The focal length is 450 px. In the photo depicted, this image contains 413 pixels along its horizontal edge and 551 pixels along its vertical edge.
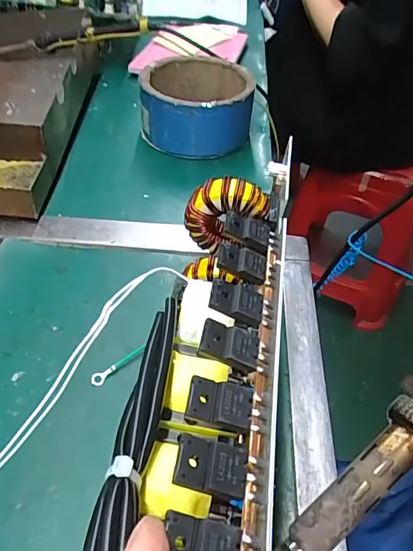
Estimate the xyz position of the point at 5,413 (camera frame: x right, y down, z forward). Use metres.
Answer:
(-0.127, 0.087, 0.283)

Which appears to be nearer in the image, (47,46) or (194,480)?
(194,480)

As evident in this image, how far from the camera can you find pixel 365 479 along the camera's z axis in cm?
12.6

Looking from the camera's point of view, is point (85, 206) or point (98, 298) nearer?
point (98, 298)

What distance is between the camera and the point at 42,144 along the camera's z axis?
1.306 ft

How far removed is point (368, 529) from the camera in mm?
340

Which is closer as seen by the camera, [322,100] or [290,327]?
[290,327]

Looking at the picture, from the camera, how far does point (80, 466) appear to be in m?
0.263

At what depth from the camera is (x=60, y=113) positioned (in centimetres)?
43.9

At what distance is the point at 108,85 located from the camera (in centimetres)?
60.5

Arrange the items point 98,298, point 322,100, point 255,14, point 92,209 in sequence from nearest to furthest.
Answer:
point 98,298 → point 92,209 → point 255,14 → point 322,100

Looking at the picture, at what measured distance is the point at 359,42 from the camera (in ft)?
2.473

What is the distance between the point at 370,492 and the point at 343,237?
5.052ft

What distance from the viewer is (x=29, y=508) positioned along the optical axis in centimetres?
24.6

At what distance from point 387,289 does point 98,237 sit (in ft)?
3.521

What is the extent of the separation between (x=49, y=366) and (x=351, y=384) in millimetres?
1211

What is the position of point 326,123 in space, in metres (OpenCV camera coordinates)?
(0.269, -0.340, 1.000)

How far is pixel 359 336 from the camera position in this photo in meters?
1.324

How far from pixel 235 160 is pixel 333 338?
3.126ft

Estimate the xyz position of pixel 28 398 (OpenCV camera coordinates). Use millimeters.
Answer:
(-115, 80, 291)

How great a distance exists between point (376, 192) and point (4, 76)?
32.62 inches

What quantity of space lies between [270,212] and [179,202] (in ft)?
0.624

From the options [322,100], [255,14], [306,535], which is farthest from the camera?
[322,100]
